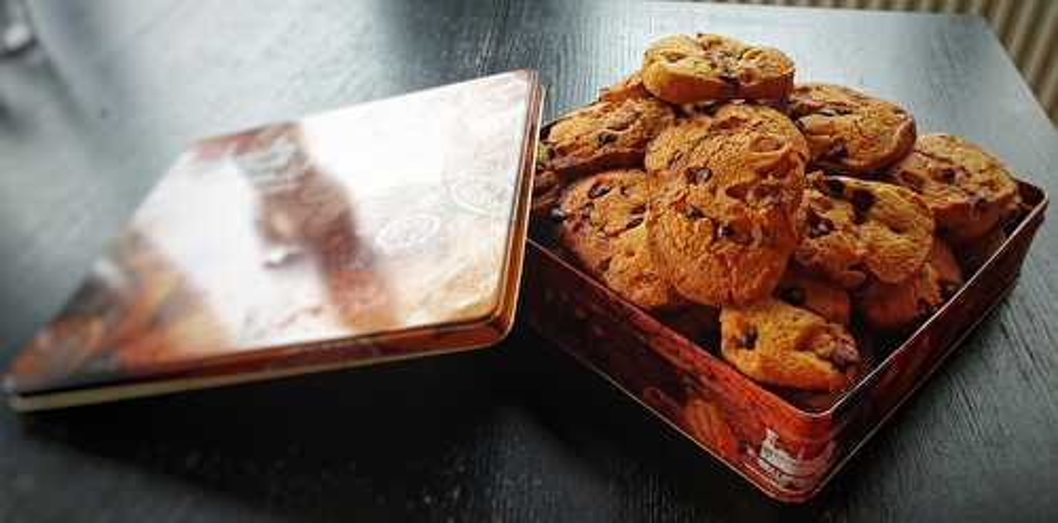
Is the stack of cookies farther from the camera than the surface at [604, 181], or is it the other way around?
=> The surface at [604, 181] is further.
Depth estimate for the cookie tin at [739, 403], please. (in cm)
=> 44.2 centimetres or so.
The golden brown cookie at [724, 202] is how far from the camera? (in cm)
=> It's 44.9 centimetres away.
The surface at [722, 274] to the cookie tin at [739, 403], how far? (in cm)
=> It's about 5.0 centimetres.
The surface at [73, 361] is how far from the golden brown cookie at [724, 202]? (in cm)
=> 27.7 centimetres or so.
